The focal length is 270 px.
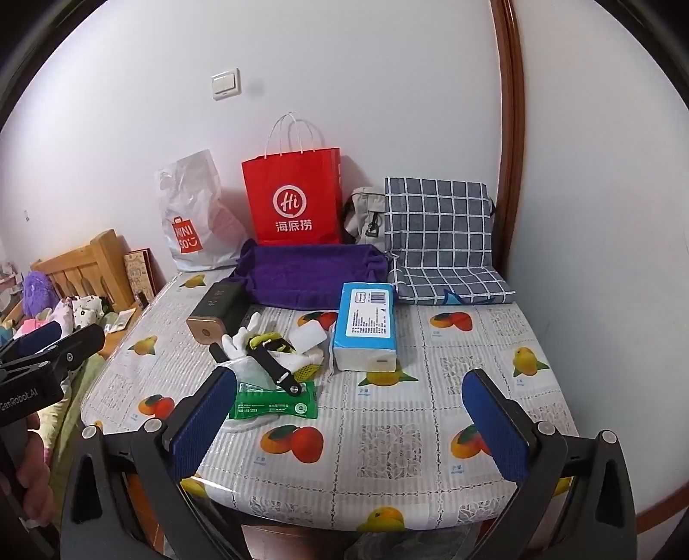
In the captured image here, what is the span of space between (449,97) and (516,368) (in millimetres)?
682

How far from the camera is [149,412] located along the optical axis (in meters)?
0.314

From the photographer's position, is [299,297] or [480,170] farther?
[480,170]

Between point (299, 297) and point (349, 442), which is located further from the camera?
point (299, 297)

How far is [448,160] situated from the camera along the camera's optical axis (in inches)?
25.50

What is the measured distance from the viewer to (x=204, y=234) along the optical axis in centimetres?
58.3

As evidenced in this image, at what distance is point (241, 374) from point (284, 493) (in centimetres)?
17.7

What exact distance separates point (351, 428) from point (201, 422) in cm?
28.1

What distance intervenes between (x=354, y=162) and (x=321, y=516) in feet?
2.499

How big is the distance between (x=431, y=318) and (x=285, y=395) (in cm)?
29.3

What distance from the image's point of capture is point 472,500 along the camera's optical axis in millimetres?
215

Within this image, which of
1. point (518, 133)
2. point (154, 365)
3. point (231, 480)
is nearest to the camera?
point (231, 480)

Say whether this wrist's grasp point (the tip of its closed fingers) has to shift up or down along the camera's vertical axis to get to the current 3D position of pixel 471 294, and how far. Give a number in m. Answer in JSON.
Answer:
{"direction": "up", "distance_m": 0.034}

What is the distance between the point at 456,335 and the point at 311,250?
41.3 centimetres

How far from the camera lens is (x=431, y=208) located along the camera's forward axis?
1.864ft

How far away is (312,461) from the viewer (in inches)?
10.95

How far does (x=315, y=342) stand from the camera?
1.236 feet

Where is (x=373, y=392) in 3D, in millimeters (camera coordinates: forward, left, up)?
(359, -33, -141)

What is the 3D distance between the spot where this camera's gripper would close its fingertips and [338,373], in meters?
0.280

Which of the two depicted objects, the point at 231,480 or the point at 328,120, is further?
the point at 328,120

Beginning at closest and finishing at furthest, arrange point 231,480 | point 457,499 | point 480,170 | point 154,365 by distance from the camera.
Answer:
point 457,499
point 231,480
point 154,365
point 480,170

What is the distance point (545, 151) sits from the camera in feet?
1.487

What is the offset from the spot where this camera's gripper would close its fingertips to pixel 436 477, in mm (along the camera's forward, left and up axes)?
(119, -102, -183)

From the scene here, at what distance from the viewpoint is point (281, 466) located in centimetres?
27.1

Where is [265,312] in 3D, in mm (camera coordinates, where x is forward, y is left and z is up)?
(520, 173, -38)

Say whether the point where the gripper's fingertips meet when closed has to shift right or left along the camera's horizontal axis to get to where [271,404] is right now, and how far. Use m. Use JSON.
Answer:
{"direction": "left", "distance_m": 0.110}

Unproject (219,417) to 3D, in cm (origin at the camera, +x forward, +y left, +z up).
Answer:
(8.5, 5.0, -4.8)
